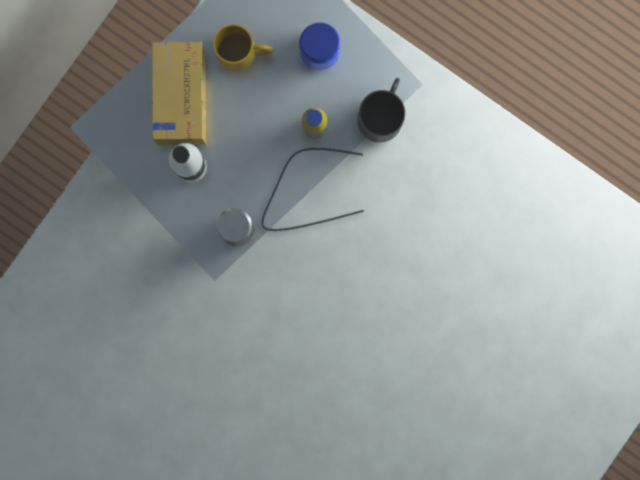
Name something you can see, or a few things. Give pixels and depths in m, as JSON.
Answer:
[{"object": "mug", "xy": [381, 114], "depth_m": 2.994}]

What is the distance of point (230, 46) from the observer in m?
3.001

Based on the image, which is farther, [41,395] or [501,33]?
[501,33]

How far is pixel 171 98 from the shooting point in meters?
2.904

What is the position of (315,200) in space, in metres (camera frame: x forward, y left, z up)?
(2.990, 0.009, 0.076)

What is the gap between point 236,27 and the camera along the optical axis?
2.930 meters

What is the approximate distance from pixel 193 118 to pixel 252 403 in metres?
0.554

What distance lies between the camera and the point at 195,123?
290.2cm

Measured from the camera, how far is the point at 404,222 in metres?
2.988

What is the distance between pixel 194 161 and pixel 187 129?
0.324ft

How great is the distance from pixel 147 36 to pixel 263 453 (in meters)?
1.245

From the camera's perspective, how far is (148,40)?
3.766 m

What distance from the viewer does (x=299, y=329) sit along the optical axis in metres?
2.977

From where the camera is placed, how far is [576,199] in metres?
2.990

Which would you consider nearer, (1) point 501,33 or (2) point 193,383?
(2) point 193,383

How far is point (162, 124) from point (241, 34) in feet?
0.812

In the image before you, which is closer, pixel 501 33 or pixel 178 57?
pixel 178 57

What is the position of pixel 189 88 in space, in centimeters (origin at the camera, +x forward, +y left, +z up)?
(290.5, 24.4, 28.3)
